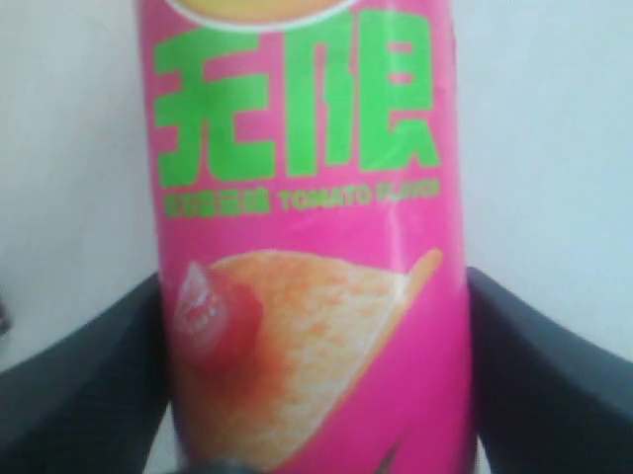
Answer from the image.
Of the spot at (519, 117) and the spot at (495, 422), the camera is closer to the spot at (495, 422).
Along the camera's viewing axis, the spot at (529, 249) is 7.2 inches out.
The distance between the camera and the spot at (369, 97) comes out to 3.1 inches.
